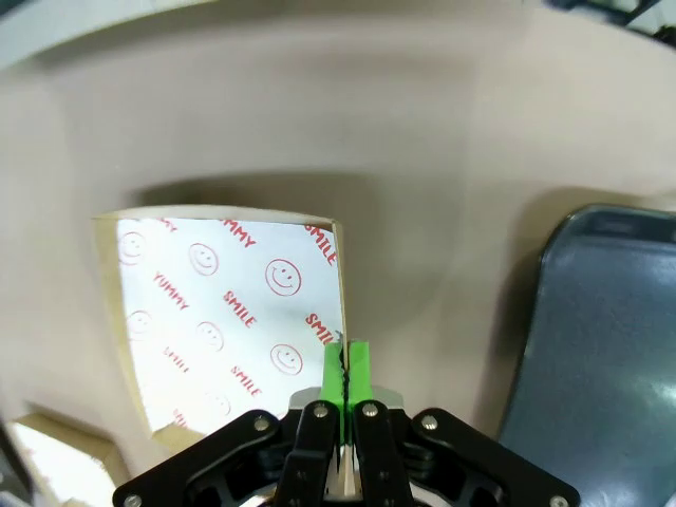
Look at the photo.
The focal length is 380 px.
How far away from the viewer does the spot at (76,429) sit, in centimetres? 25.7 cm
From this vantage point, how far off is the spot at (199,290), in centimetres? 16.9 cm
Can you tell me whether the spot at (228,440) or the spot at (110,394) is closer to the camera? the spot at (228,440)
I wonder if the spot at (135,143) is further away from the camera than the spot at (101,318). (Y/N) N
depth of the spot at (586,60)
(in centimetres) 14.9 cm
